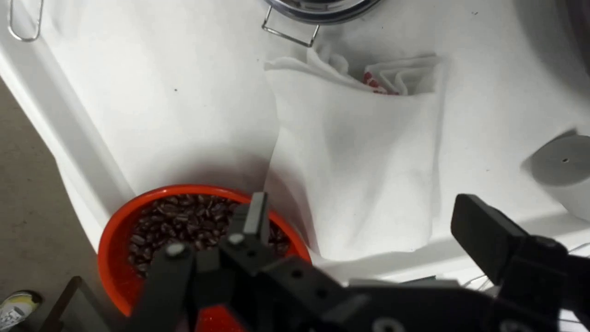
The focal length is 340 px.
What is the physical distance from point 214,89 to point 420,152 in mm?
165

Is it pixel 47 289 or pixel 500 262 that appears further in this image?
pixel 47 289

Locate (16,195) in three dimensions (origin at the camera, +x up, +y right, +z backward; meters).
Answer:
(-0.109, -1.009, -1.228)

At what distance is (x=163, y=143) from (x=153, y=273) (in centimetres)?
20.3

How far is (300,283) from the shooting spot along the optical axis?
86mm

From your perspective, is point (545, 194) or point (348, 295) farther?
point (545, 194)

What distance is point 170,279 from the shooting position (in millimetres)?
92

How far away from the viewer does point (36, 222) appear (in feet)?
4.186

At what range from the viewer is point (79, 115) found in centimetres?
27.0

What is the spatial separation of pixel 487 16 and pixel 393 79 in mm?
72

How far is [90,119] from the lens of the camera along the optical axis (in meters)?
0.273

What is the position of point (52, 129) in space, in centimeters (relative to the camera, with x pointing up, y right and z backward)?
(2.8, -18.5, -25.9)

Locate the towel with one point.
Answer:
(354, 161)

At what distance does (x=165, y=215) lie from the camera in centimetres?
27.4

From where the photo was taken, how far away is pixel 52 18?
9.50 inches

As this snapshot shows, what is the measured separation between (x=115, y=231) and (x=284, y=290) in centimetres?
21.8

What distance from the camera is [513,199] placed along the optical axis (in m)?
0.290

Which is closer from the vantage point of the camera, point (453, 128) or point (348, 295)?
point (348, 295)
